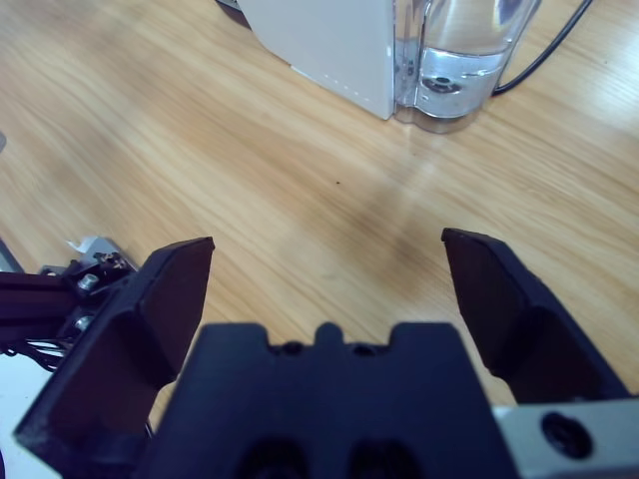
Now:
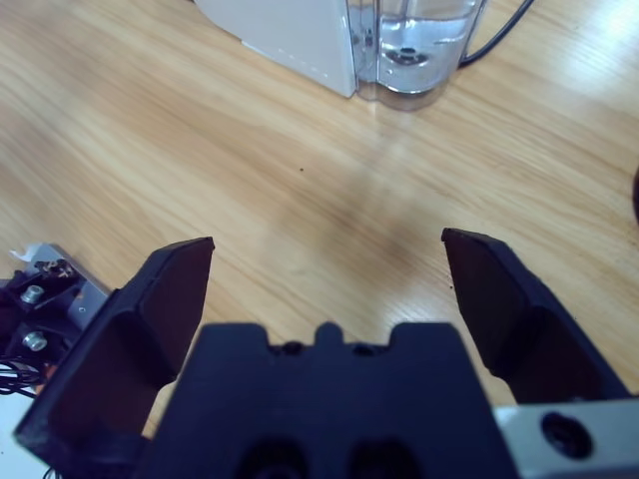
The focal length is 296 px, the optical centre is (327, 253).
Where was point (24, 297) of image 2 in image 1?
[81, 284]
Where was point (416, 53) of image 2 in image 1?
[450, 83]
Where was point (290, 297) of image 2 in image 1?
[320, 300]
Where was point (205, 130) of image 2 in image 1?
[252, 143]
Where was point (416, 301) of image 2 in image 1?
[441, 312]
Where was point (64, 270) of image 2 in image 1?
[118, 262]
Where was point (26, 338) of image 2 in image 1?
[79, 321]
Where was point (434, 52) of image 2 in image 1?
[467, 82]
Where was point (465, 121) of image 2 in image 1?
[496, 145]
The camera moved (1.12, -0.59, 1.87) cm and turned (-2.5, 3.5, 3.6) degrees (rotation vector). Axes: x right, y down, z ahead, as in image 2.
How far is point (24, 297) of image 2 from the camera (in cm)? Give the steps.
Same point in image 1: (81, 284)
Lens distortion: too large to triangulate
Estimated depth ≈ 25.1 cm
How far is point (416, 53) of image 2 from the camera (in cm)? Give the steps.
Same point in image 1: (450, 83)
Lens distortion: small
Without the rotation = (450, 83) rotated by (2.5, -3.5, -3.6) degrees = (421, 62)
Shift in y = 62 − 53 = 9 px, too small to triangulate
Estimated depth ≈ 19.1 cm
